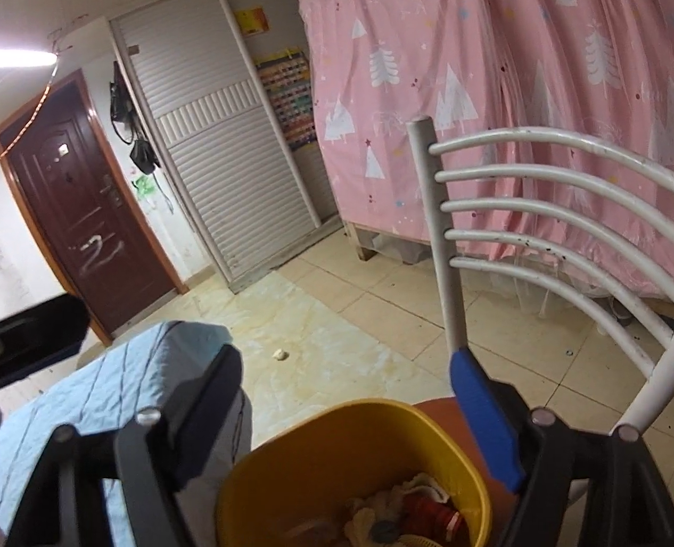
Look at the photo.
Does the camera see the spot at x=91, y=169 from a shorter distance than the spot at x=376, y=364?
No
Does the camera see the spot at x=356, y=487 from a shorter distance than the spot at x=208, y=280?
Yes
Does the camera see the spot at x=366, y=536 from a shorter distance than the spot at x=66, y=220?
Yes
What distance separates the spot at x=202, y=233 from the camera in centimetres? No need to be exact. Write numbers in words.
One hundred eighty-seven centimetres
